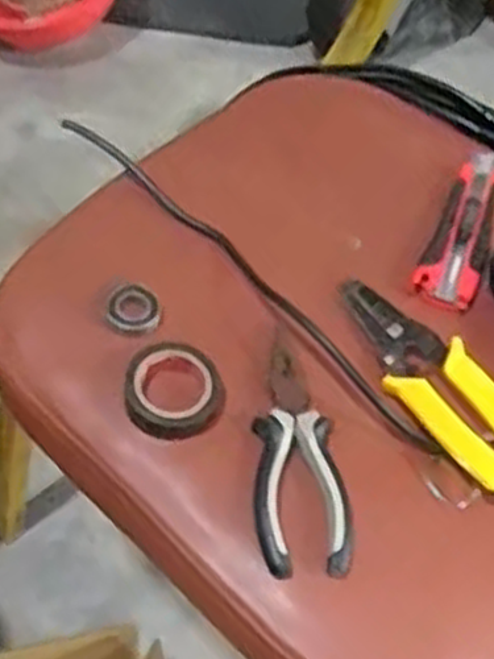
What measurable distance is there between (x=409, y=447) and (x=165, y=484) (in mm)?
142

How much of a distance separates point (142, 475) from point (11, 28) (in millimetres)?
797

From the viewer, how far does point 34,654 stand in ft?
2.502

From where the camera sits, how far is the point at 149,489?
1.771 feet

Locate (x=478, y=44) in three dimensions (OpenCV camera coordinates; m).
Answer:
(0.313, -0.390, 1.383)

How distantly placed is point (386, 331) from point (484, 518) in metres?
0.124

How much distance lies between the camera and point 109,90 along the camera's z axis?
4.287 ft

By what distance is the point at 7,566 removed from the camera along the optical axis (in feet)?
3.162

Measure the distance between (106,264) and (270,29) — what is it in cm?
113.8

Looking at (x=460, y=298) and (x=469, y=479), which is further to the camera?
(x=460, y=298)

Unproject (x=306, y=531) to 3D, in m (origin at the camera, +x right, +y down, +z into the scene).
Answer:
(0.032, 0.112, 0.546)

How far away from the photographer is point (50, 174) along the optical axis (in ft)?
4.001

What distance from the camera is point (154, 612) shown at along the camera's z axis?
948 millimetres

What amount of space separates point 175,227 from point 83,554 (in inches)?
18.87

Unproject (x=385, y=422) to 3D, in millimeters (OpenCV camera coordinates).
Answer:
(79, 54, 576)

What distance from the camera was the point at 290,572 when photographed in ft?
1.706

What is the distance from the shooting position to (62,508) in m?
0.989

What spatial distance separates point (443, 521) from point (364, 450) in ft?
0.188

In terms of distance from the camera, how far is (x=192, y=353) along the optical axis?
575 millimetres
